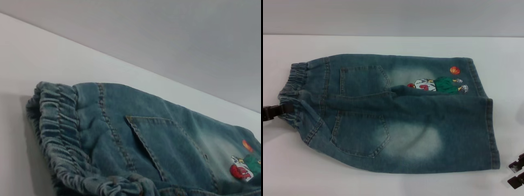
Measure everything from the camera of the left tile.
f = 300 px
Quick one: depth of the waist at (62, 132)? Give it in cm. Just the number. 27.2
Distance of the spot at pixel (174, 156) from the lens? Give it in cm. Just the number. 38.6
Depth estimate for the spot at pixel (39, 84), please. Give it in cm. Just the number. 27.9
How far does the camera sit from the spot at pixel (186, 20)? Give it in cm. Just the number. 51.3
Quick one: depth of the spot at pixel (180, 78)? Give it in cm. Just the number. 63.4
the depth at the spot at pixel (5, 120)? Give it in cm. Just the number. 27.3
What depth does the camera see the spot at pixel (47, 72) at? Give it in cm. Just the number. 37.2
